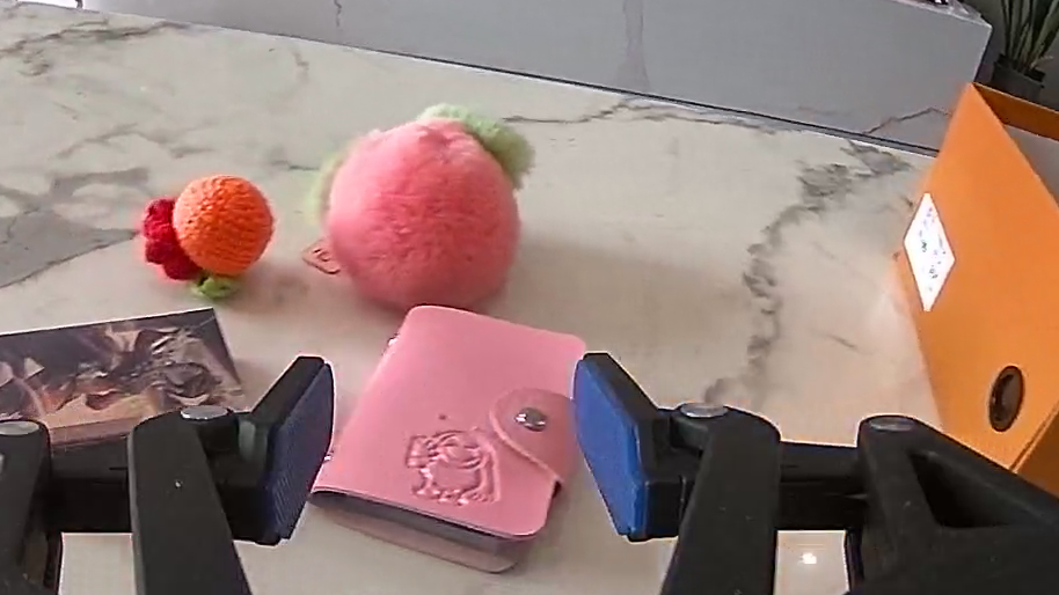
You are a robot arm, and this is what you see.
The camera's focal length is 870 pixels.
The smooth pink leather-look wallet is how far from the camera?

0.266 metres

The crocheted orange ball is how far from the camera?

0.331 metres

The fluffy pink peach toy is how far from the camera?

0.338 metres

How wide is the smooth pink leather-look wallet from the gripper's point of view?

0.075 metres

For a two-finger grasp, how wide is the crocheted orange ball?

0.041 metres

